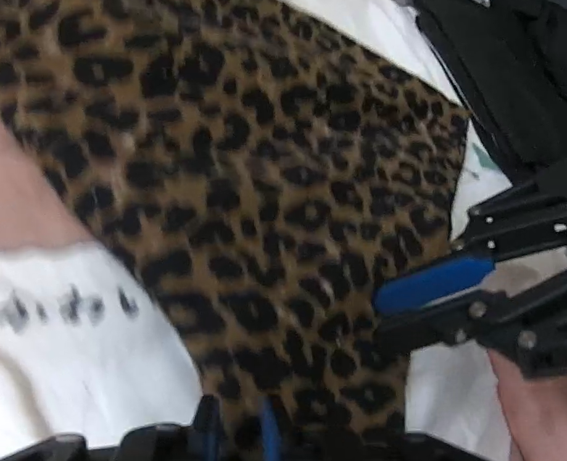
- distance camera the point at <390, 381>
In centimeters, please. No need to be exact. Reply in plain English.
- The distance between the lens and the point at <390, 381> is 21 cm.
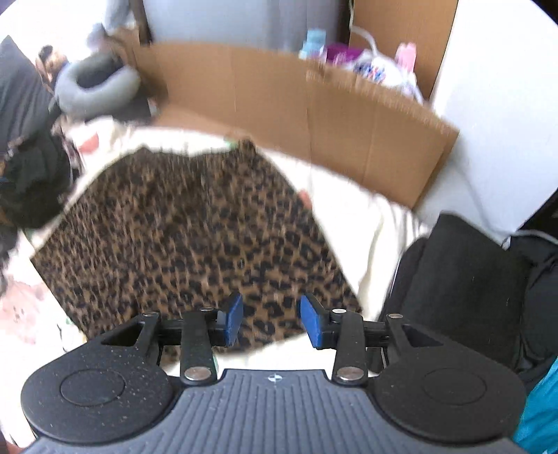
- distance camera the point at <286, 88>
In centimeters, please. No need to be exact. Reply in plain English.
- The distance between the lens and the point at <286, 88> is 41 cm.
